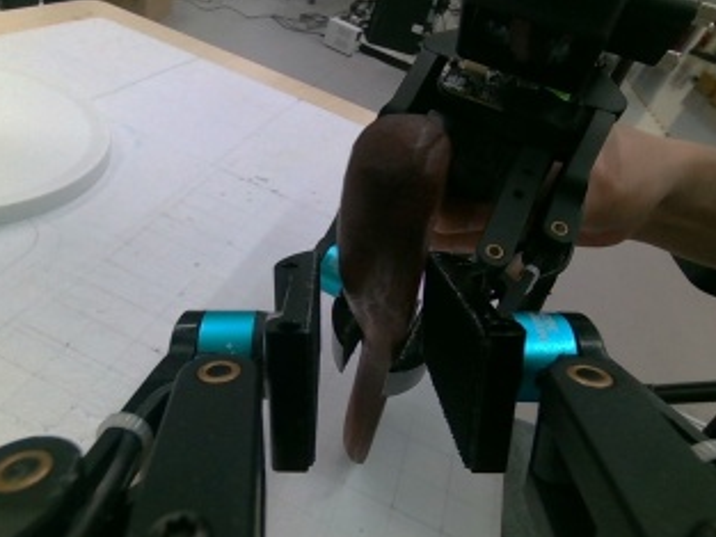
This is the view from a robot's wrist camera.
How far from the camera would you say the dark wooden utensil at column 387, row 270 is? About 8.4 cm.
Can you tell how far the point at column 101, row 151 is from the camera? About 33.0 cm.
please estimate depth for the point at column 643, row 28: About 17.5 cm.
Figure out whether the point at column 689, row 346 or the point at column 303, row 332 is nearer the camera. The point at column 303, row 332.
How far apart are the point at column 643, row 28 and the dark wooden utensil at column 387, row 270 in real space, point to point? About 15.3 cm.
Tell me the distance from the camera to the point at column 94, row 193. About 31.3 cm.
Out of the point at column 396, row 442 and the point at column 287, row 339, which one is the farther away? The point at column 396, row 442.
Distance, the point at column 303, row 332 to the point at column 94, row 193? About 29.5 cm.
